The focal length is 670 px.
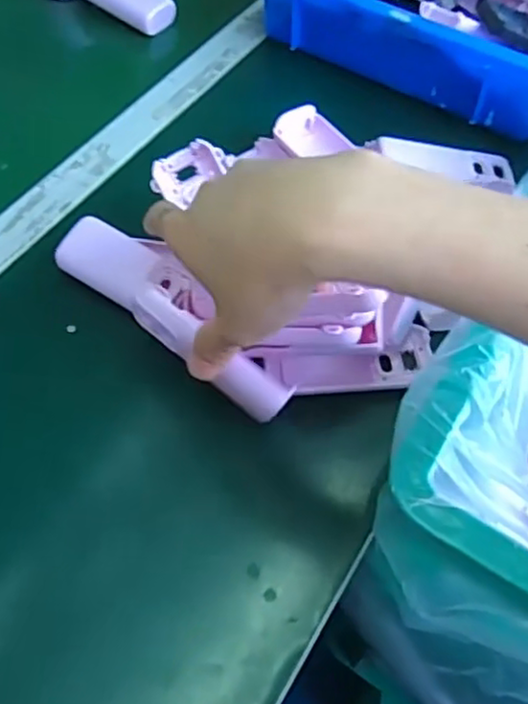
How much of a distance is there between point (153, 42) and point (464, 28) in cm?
29.3

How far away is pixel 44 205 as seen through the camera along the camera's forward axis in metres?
0.491

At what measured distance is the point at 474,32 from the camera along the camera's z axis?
0.497 meters

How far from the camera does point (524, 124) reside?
52.3cm

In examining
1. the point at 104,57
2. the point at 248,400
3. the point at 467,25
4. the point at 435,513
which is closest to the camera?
the point at 435,513

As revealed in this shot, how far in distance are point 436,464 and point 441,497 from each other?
17mm

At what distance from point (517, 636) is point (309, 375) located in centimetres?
17.4

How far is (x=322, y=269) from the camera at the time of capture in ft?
0.801

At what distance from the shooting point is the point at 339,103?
58.2cm

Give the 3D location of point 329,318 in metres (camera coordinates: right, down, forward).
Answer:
(0.035, -0.018, 0.361)

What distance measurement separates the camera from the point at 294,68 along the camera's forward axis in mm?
602

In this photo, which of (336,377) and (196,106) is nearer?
(336,377)

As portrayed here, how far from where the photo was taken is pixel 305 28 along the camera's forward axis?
22.10 inches

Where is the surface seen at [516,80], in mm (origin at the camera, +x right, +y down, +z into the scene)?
(186, -201, 489)

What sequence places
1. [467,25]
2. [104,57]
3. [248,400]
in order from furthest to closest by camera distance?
[104,57], [467,25], [248,400]

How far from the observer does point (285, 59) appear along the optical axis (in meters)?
0.604

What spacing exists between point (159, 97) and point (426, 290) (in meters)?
0.409

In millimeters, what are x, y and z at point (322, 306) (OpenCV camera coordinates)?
(31, -24, 358)

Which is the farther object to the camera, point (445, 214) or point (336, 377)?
point (336, 377)

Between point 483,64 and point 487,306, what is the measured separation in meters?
0.339

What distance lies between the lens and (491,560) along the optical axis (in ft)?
0.996

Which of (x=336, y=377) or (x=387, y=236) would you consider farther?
(x=336, y=377)

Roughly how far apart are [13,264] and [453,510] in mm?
329
